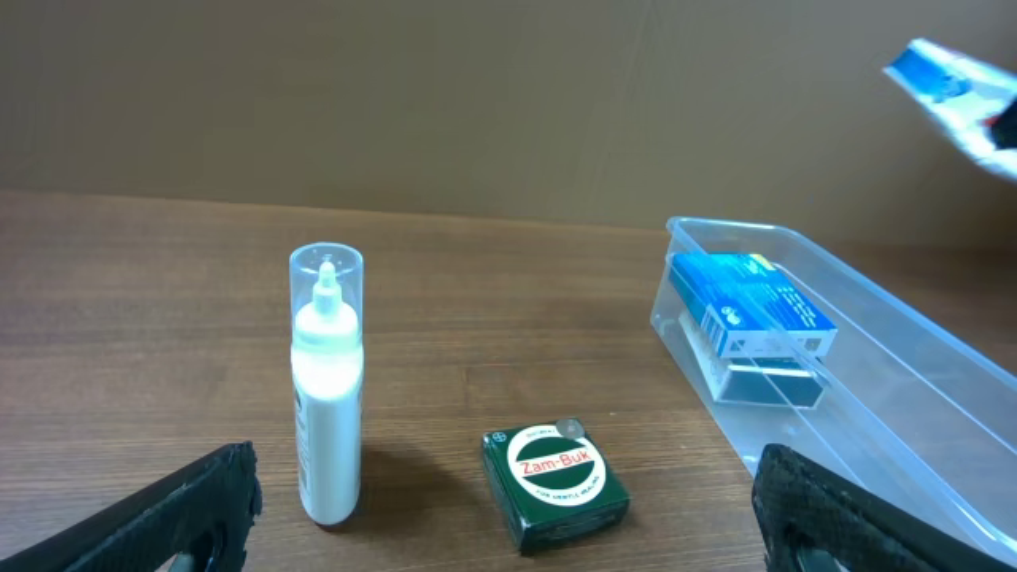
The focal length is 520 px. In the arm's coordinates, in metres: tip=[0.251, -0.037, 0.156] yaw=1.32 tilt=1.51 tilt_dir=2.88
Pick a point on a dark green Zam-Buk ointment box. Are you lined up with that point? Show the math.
Dark green Zam-Buk ointment box: at (556, 485)
Going straight down, the gripper lands: below the picture
Gap right in the picture ~ 0.049 m
Gap up in the picture ~ 0.119 m
Picture right, in the arm's axes = (cos(yaw), sin(yaw)) = (cos(1.32), sin(1.32)) = (0.248, 0.969)
Picture up, in the arm's axes = (-sin(yaw), cos(yaw)) = (-0.969, 0.248)
Move = gap right * picture right + gap up * picture up = 0.049 * (0.248, 0.969) + 0.119 * (-0.969, 0.248) = (-0.103, 0.077) m
Goal = tip + move = (0.251, -0.037) + (-0.103, 0.077) = (0.148, 0.040) m
Length of the move = sqrt((-0.103)**2 + 0.077**2) = 0.129 m
Lined up (within 0.02 m)? 0.129 >= 0.02, so no
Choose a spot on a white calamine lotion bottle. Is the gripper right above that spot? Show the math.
White calamine lotion bottle: at (326, 264)
Going straight down, the gripper lands: below the picture
Gap right in the picture ~ -0.068 m
Gap up in the picture ~ 0.116 m
Picture right, in the arm's axes = (cos(yaw), sin(yaw)) = (cos(1.32), sin(1.32)) = (0.248, 0.969)
Picture up, in the arm's axes = (-sin(yaw), cos(yaw)) = (-0.969, 0.248)
Move = gap right * picture right + gap up * picture up = -0.068 * (0.248, 0.969) + 0.116 * (-0.969, 0.248) = (-0.129, -0.037) m
Goal = tip + move = (0.251, -0.037) + (-0.129, -0.037) = (0.122, -0.074) m
Length of the move = sqrt((-0.129)**2 + (-0.037)**2) = 0.134 m
Lined up (within 0.02 m)? 0.134 >= 0.02, so no
